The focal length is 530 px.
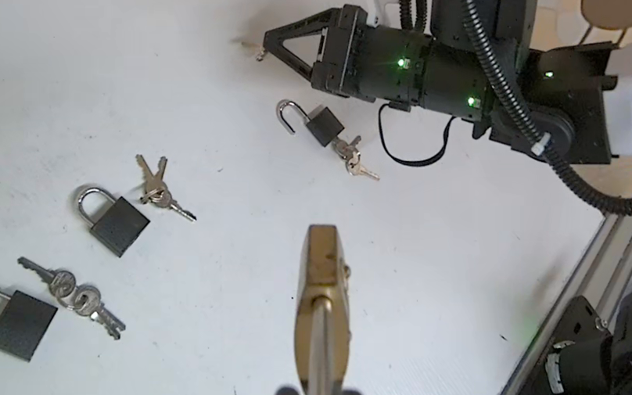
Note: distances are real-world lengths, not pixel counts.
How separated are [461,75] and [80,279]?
0.985ft

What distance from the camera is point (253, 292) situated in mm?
429

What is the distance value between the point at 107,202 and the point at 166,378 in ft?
0.41

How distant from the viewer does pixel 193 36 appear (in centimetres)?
48.5

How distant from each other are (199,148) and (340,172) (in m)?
0.14

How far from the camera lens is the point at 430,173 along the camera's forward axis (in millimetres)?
575

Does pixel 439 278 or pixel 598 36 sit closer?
pixel 439 278

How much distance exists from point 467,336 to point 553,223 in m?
0.22

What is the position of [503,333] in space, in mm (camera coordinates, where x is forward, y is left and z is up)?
(544, -189, -123)

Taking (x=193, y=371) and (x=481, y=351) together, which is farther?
(x=481, y=351)

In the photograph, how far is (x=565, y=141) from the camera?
34.6 cm

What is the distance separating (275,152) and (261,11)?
0.16 meters

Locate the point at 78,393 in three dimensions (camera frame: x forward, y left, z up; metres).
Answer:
(0.349, 0.149, -0.112)

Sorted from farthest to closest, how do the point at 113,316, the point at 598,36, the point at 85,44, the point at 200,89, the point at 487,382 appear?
the point at 598,36 > the point at 487,382 > the point at 200,89 > the point at 85,44 > the point at 113,316

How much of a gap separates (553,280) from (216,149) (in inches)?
16.13

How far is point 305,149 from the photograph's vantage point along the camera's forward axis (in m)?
0.50

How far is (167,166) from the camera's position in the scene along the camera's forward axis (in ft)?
1.41

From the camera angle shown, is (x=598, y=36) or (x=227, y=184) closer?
(x=227, y=184)

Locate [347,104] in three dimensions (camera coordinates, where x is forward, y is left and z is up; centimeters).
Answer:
(55.2, -3.5, 9.6)

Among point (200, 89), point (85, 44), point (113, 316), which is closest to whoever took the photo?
point (113, 316)

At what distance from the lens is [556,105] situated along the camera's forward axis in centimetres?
35.2

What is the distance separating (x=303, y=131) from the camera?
0.51 m

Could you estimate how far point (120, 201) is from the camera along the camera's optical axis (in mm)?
391
